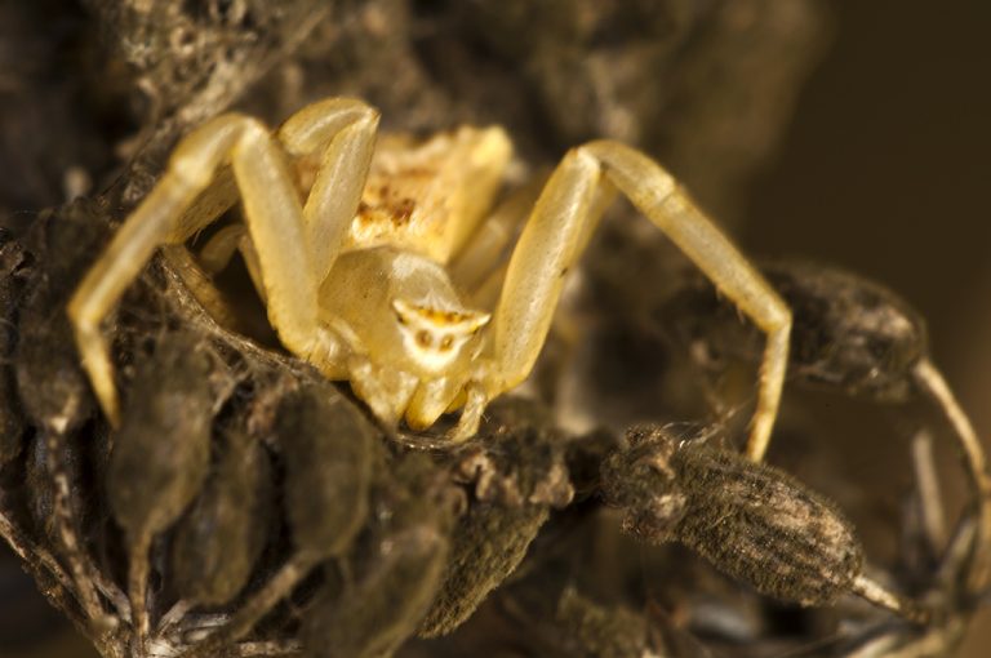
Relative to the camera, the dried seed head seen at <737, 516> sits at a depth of 3.0 centimeters.
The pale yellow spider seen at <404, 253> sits 3.3 centimeters from the camera.
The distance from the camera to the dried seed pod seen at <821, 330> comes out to 3.4 centimeters.
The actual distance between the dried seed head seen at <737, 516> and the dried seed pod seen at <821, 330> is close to 0.5 centimeters.
